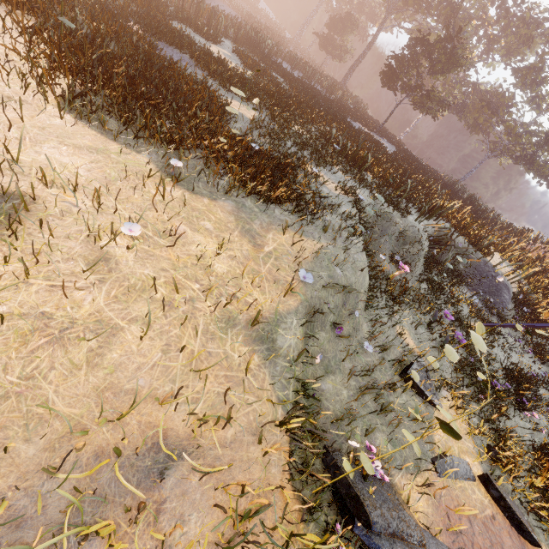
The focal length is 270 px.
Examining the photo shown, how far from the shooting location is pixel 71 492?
1.93 metres

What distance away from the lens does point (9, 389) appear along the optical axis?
2055mm

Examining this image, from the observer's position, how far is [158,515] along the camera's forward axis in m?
2.07

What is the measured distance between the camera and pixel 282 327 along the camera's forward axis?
362cm

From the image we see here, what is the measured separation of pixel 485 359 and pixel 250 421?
8.69 m

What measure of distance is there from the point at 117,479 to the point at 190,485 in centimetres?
56

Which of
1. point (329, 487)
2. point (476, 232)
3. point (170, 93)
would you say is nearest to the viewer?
point (329, 487)

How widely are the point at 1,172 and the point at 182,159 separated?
267 centimetres

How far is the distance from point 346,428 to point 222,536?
2.45m

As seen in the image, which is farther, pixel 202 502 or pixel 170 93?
pixel 170 93

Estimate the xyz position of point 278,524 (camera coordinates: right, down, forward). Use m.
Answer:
(0.03, 1.93, 2.12)

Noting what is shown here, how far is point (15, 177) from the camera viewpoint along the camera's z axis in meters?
3.24

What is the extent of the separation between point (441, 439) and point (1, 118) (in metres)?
8.34

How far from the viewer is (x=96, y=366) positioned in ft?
7.86

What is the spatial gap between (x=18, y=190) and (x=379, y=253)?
9214mm

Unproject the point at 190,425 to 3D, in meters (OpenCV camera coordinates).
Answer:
(-0.73, 1.32, 2.41)

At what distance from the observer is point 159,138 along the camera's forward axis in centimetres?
519

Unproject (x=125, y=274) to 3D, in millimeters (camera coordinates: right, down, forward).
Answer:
(-1663, 5, 3066)

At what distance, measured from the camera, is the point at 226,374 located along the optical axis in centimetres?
290

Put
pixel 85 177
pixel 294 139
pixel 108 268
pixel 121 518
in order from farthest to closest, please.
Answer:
pixel 294 139, pixel 85 177, pixel 108 268, pixel 121 518

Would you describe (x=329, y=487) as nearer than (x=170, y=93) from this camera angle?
Yes

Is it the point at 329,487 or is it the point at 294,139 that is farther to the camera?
the point at 294,139

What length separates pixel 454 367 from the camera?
23.8 feet
